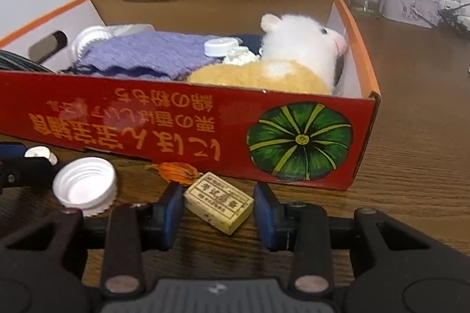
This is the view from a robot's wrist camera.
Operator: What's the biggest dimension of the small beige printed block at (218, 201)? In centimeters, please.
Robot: 3.4 centimeters
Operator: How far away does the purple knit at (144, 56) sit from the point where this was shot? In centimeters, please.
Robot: 23.7 centimeters
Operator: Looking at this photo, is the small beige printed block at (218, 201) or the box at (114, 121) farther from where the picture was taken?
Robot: the box
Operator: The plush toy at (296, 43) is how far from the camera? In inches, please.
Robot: 8.3 inches
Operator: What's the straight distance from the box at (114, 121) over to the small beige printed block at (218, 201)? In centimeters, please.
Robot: 8.7 centimeters
